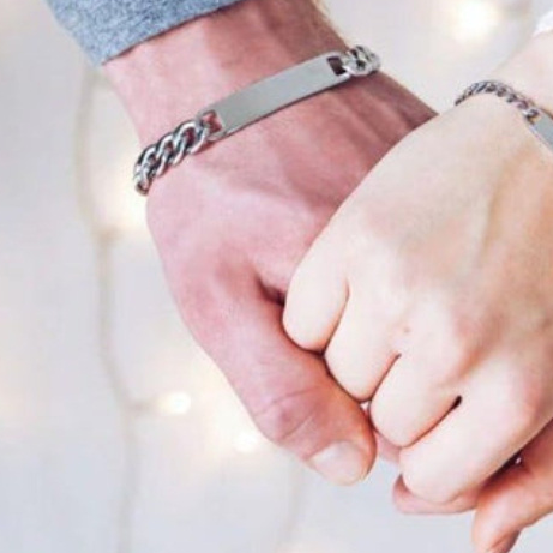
Question: How much distance separates the camera from the silver bracelet seen at <251, 108>?
(A) 1.02 m
(B) 1.62 m
(C) 0.64 m
(D) 0.41 m
Answer: C

Question: How much distance separates the camera from the rectangular metal plate seen at <276, 92>?
(A) 0.38 m
(B) 1.12 m
(C) 0.22 m
(D) 0.65 m
Answer: D

Question: How much distance separates the camera from point <244, 52>?
(A) 2.08 m
(B) 3.72 m
(C) 0.65 m
(D) 1.16 m
Answer: C

Question: How much distance separates the camera from point <493, 259>?
(A) 0.33 m
(B) 0.58 m
(C) 0.19 m
Answer: B

